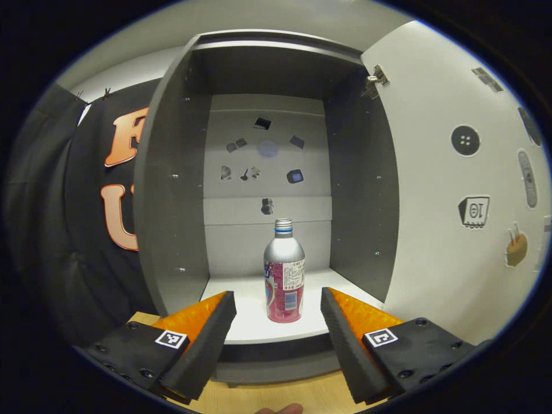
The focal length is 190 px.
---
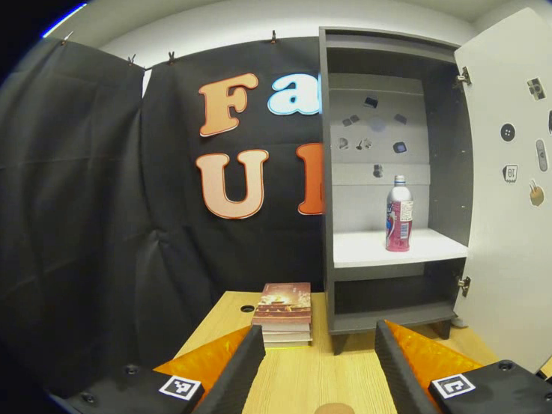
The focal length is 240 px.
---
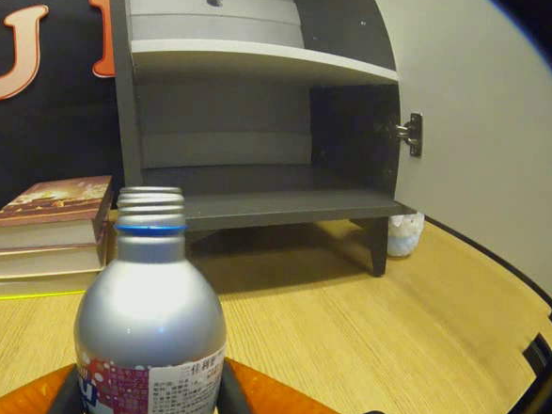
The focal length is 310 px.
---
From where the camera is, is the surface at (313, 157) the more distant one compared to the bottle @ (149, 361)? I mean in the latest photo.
yep
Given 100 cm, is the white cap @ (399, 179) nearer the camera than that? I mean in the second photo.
yep
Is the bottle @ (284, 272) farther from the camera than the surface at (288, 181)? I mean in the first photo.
nope
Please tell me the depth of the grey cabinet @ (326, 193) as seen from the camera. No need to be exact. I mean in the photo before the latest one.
approx. 45 cm
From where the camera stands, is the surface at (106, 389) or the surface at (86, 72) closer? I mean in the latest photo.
the surface at (106, 389)
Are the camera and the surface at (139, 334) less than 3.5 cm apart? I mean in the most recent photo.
nope
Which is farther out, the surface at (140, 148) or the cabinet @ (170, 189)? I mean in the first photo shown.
the cabinet @ (170, 189)
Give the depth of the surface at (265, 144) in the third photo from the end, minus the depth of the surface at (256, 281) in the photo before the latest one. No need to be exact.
-54 cm
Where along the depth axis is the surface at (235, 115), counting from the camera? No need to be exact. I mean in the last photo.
approx. 55 cm
